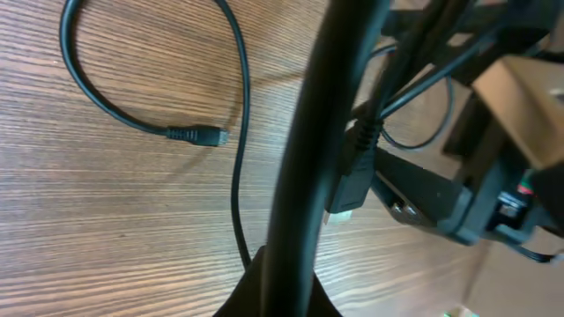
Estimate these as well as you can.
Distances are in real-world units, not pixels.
Checking: how far is point column 532, row 138 from point column 192, row 208?
22.0 centimetres.
What is the Euclidean distance between point column 469, row 29 and point column 504, row 41?
1.8 centimetres.
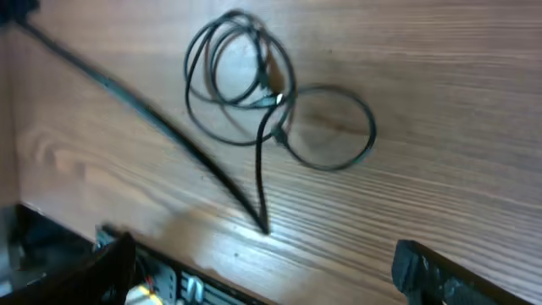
Checking: how far is point column 123, row 136 from point column 13, row 162?
49.3 centimetres.
What is the Euclidean distance between point column 379, row 166 and point column 310, row 59?
14.9 centimetres.
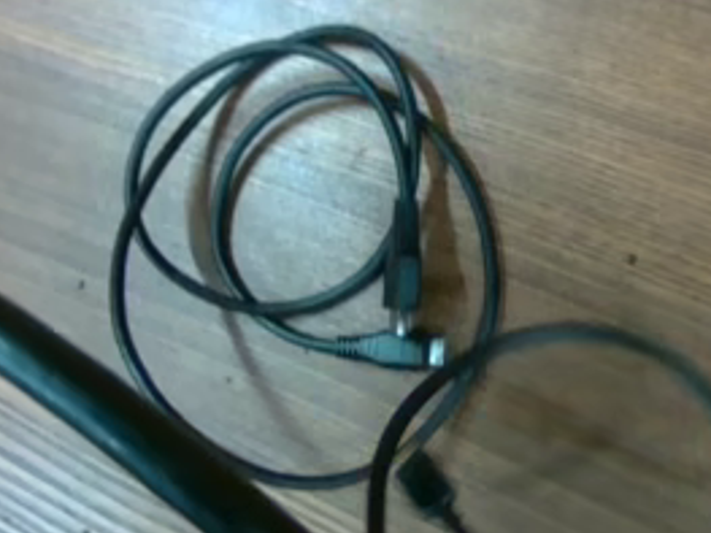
Checking: how far is point column 133, row 285 from point column 655, row 109?
23.3 centimetres.
What is the Euclidean distance between point column 152, row 461 and point column 709, row 20?
29.2 centimetres.
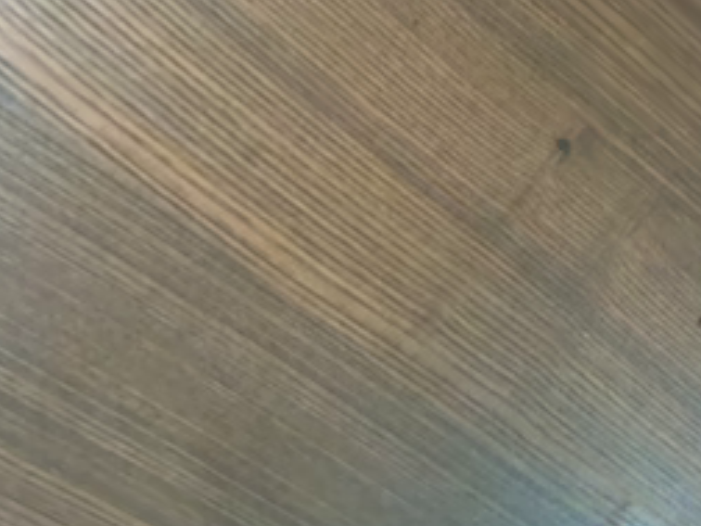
Checking: how far is point column 43, row 68 from point column 324, row 477?
15.0 centimetres.
What is the Euclidean distance between point column 285, row 416 and point column 426, row 496?
5.7 centimetres.
